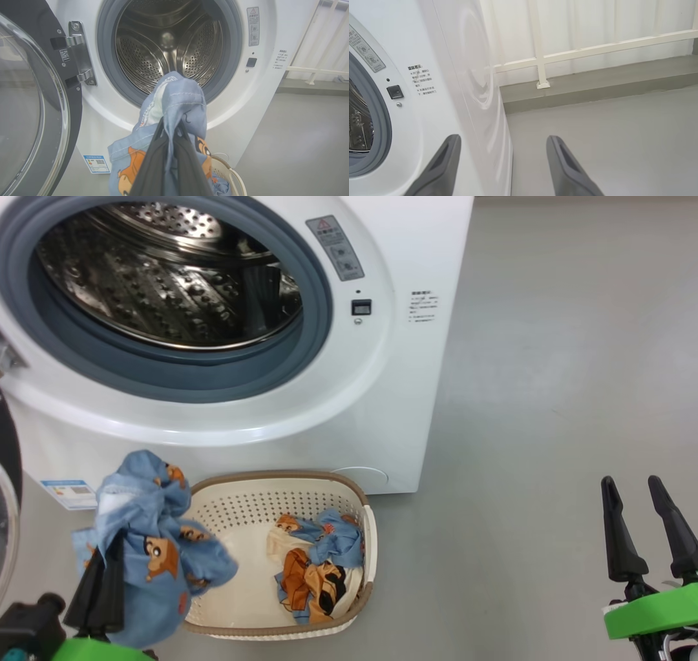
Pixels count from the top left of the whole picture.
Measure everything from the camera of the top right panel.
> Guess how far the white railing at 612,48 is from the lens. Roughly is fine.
127cm, roughly.
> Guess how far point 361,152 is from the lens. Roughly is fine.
45cm, roughly.
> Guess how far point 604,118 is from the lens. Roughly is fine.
103cm, roughly.
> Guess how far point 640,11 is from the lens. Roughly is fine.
123cm, roughly.
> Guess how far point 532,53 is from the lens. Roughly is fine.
130cm, roughly.
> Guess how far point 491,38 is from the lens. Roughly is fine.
126cm, roughly.
